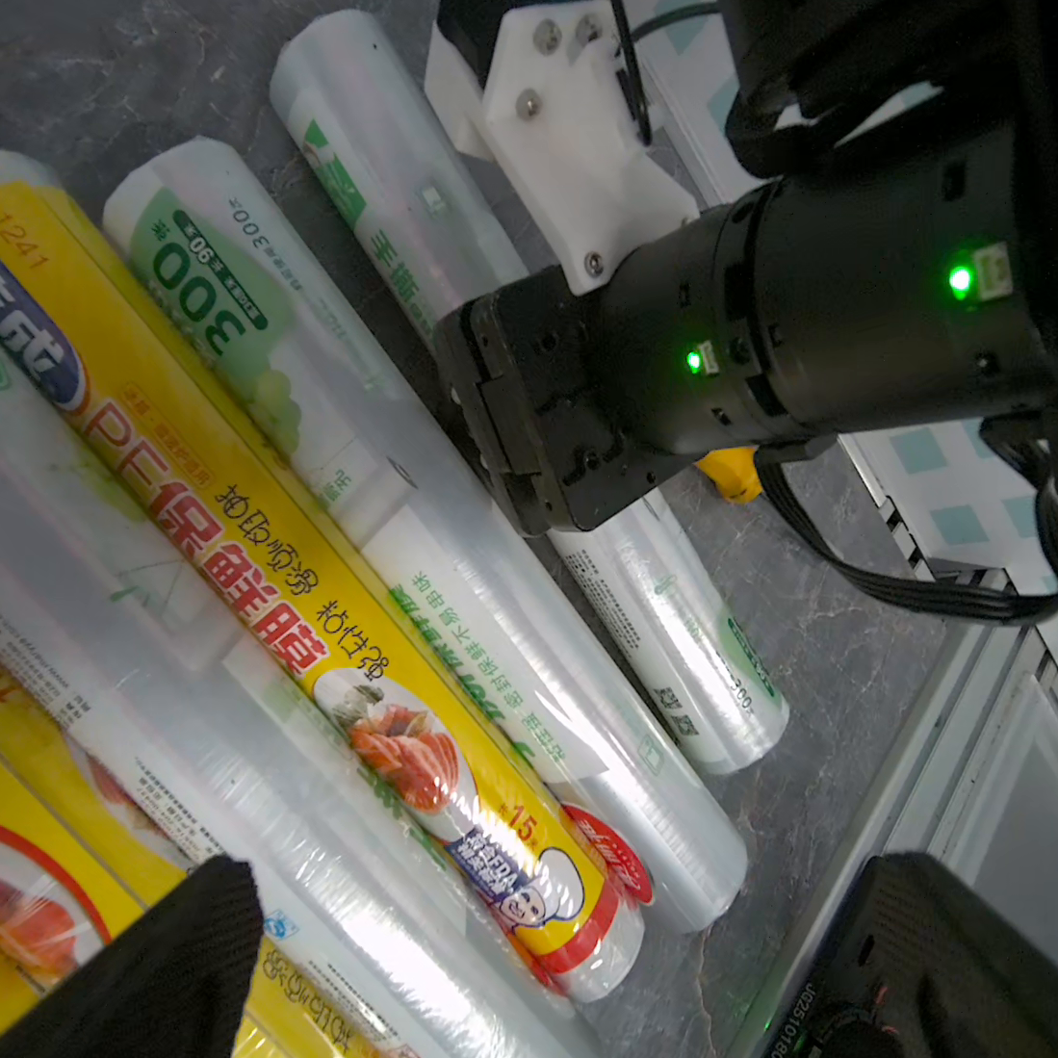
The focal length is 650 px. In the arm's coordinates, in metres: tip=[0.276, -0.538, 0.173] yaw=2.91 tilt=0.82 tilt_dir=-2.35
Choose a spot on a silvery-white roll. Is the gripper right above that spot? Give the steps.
Silvery-white roll: pixel (686, 632)
Going straight down, the gripper lands at: (368, 786)
Error right in the picture ≈ 0.122 m
Error up in the picture ≈ 0.046 m
Picture right, in the arm's axes = (cos(yaw), sin(yaw)) = (cos(2.91), sin(2.91)) = (-0.973, 0.230)
Picture up, in the arm's axes = (-sin(yaw), cos(yaw)) = (-0.230, -0.973)
Move = error right * picture right + error up * picture up = 0.122 * (-0.973, 0.230) + 0.046 * (-0.230, -0.973) = (-0.129, -0.017) m
New position = tip + move = (0.276, -0.538) + (-0.129, -0.017) = (0.147, -0.555) m
Length of the move = sqrt((-0.129)^2 + (-0.017)^2) = 0.130 m
Lined up (within 0.02 m)? 0.130 >= 0.02, so no
